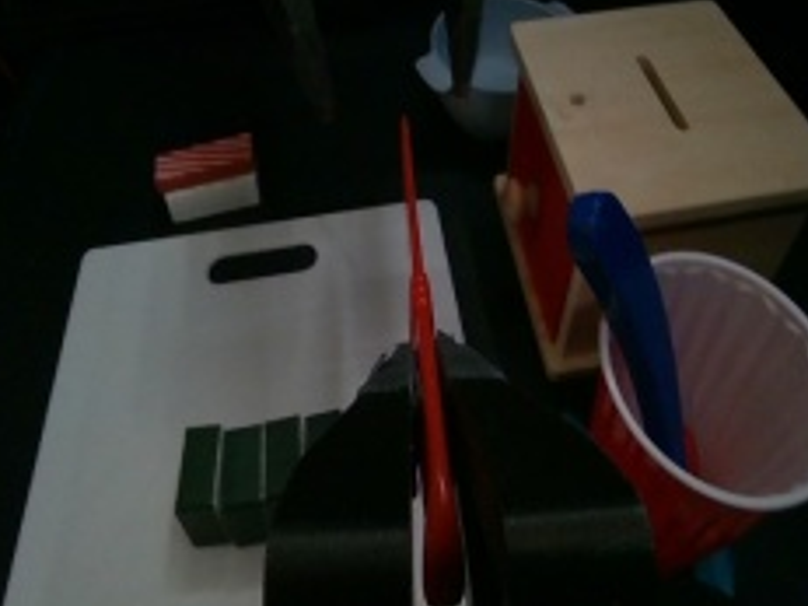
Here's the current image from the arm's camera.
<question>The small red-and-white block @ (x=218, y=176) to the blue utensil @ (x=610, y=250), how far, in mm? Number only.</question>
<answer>282</answer>
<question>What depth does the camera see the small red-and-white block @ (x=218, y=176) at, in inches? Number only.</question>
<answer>15.5</answer>
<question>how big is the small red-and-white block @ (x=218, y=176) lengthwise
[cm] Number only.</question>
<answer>6.7</answer>
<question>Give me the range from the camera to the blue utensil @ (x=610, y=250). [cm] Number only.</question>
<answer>21.4</answer>
